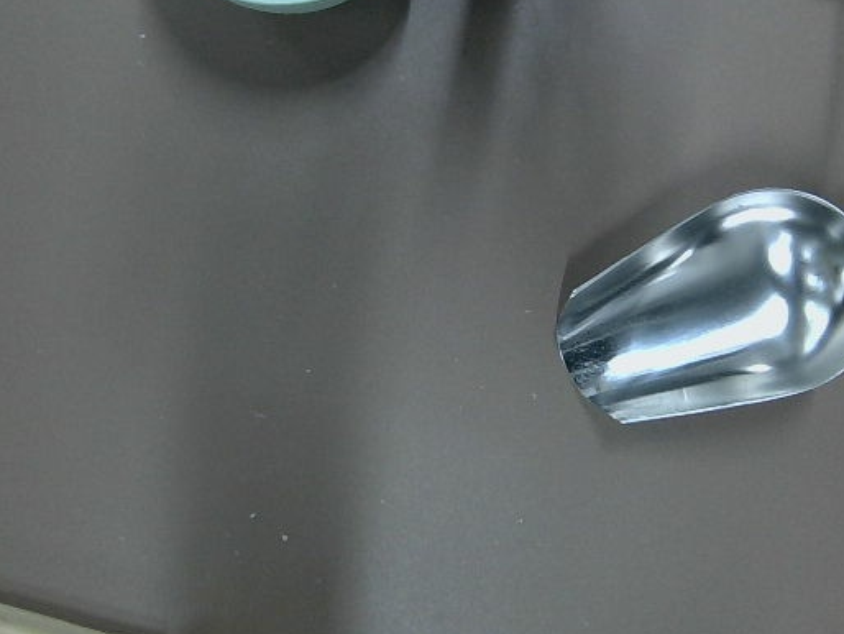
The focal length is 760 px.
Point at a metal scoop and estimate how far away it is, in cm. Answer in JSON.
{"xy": [746, 306], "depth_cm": 36.1}
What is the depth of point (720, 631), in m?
0.38
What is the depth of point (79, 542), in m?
0.37
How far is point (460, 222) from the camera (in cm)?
38.6
